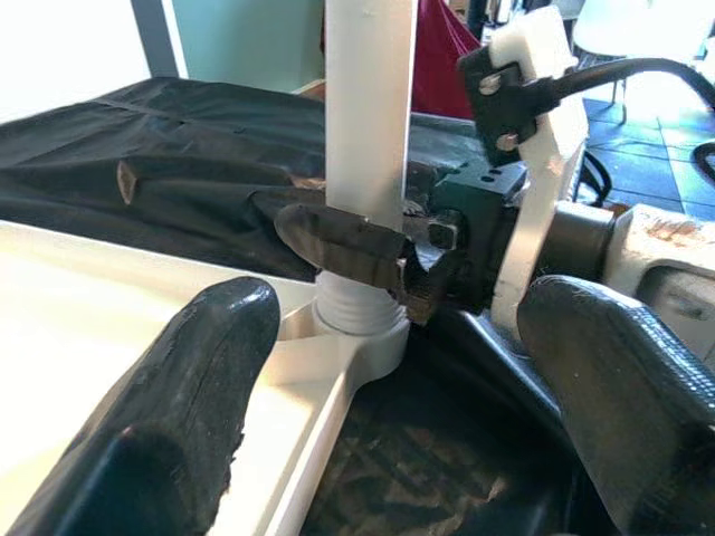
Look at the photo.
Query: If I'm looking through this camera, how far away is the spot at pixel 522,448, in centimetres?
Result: 19.3 centimeters
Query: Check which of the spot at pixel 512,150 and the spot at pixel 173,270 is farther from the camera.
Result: The spot at pixel 173,270
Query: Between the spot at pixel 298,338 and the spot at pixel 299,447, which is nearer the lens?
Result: The spot at pixel 299,447
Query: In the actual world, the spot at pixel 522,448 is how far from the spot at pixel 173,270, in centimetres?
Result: 19.0 centimeters
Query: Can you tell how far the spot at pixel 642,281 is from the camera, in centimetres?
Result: 14.0 centimeters
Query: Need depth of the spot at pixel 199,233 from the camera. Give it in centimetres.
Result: 30.6 centimeters
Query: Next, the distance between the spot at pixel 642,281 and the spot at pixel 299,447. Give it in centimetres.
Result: 13.9 centimeters
